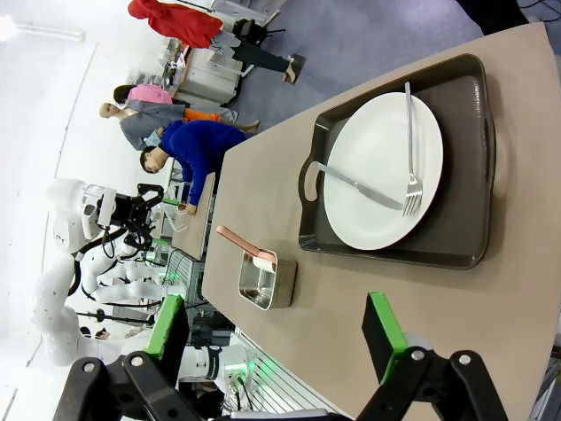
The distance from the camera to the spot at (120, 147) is 4.4 metres.
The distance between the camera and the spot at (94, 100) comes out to 4.2 metres.
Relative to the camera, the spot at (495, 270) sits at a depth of 0.3 metres.
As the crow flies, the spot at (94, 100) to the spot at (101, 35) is 1.2 metres.
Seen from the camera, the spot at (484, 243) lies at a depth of 0.3 metres.
